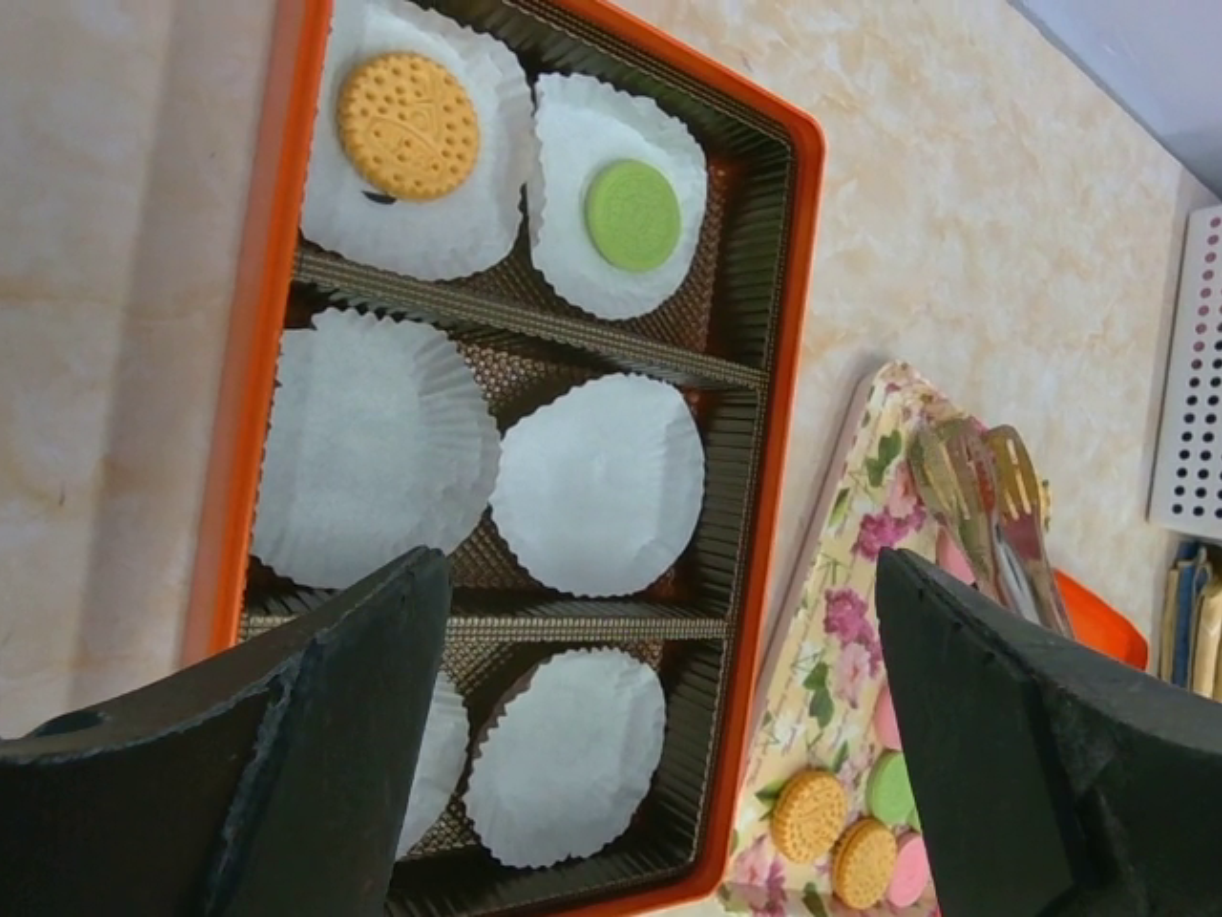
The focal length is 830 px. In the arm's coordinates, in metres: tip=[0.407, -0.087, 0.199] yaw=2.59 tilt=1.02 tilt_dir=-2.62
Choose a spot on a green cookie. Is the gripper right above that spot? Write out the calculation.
Green cookie: at (631, 201)
Going straight down, the gripper lands at: (356, 505)
Gap right in the picture ≈ 0.109 m
Gap up in the picture ≈ 0.121 m
Picture right, in the arm's axes = (cos(yaw), sin(yaw)) = (cos(2.59), sin(2.59)) = (-0.852, 0.524)
Picture up, in the arm's axes = (-sin(yaw), cos(yaw)) = (-0.524, -0.852)
Move = gap right * picture right + gap up * picture up = 0.109 * (-0.852, 0.524) + 0.121 * (-0.524, -0.852) = (-0.156, -0.046) m
Goal = tip + move = (0.407, -0.087) + (-0.156, -0.046) = (0.251, -0.133) m
Distance to move = sqrt((-0.156)^2 + (-0.046)^2) = 0.163 m
Lined up (within 0.02 m)? 0.163 >= 0.02, so no
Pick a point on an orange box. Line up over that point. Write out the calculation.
Orange box: at (755, 113)
Going straight down, the gripper lands at: (356, 505)
Gap right in the picture ≈ 0.144 m
Gap up in the picture ≈ 0.155 m
Picture right, in the arm's axes = (cos(yaw), sin(yaw)) = (cos(2.59), sin(2.59)) = (-0.852, 0.524)
Picture up, in the arm's axes = (-sin(yaw), cos(yaw)) = (-0.524, -0.852)
Move = gap right * picture right + gap up * picture up = 0.144 * (-0.852, 0.524) + 0.155 * (-0.524, -0.852) = (-0.204, -0.057) m
Goal = tip + move = (0.407, -0.087) + (-0.204, -0.057) = (0.203, -0.144) m
Distance to move = sqrt((-0.204)^2 + (-0.057)^2) = 0.212 m
Already lined up (within 0.02 m)? 0.212 >= 0.02, so no
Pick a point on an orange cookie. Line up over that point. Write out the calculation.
Orange cookie: at (405, 115)
Going straight down, the gripper lands at: (356, 505)
Gap right in the picture ≈ 0.013 m
Gap up in the picture ≈ 0.134 m
Picture right, in the arm's axes = (cos(yaw), sin(yaw)) = (cos(2.59), sin(2.59)) = (-0.852, 0.524)
Picture up, in the arm's axes = (-sin(yaw), cos(yaw)) = (-0.524, -0.852)
Move = gap right * picture right + gap up * picture up = 0.013 * (-0.852, 0.524) + 0.134 * (-0.524, -0.852) = (-0.081, -0.107) m
Goal = tip + move = (0.407, -0.087) + (-0.081, -0.107) = (0.326, -0.194) m
Distance to move = sqrt((-0.081)^2 + (-0.107)^2) = 0.134 m
Already lined up (within 0.02 m)? 0.134 >= 0.02, so no
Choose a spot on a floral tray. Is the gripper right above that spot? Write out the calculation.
Floral tray: at (821, 682)
Going straight down, the gripper lands at: (356, 505)
Gap right in the picture ≈ 0.248 m
Gap up in the picture ≈ -0.108 m
Picture right, in the arm's axes = (cos(yaw), sin(yaw)) = (cos(2.59), sin(2.59)) = (-0.852, 0.524)
Picture up, in the arm's axes = (-sin(yaw), cos(yaw)) = (-0.524, -0.852)
Move = gap right * picture right + gap up * picture up = 0.248 * (-0.852, 0.524) + (-0.108) * (-0.524, -0.852) = (-0.155, 0.222) m
Goal = tip + move = (0.407, -0.087) + (-0.155, 0.222) = (0.252, 0.135) m
Distance to move = sqrt((-0.155)^2 + 0.222^2) = 0.271 m
Lined up (within 0.02 m)? 0.271 >= 0.02, so no
